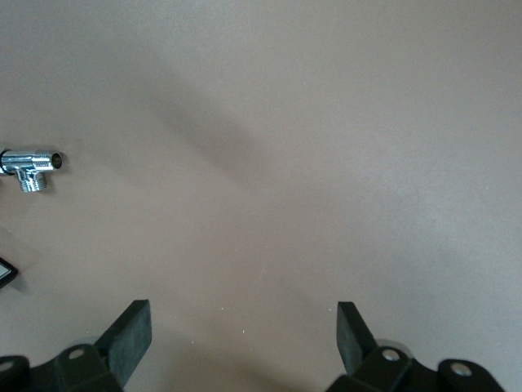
The up/down offset of the small chrome pipe fitting at [33, 163] from the tool axis, in the end effector's frame, is 3.3 inches up.
Relative to my fingers, the small chrome pipe fitting at [33, 163] is on my left.
The approach-axis offset between the TCP and the small chrome pipe fitting at [33, 163] is 4.8 inches.
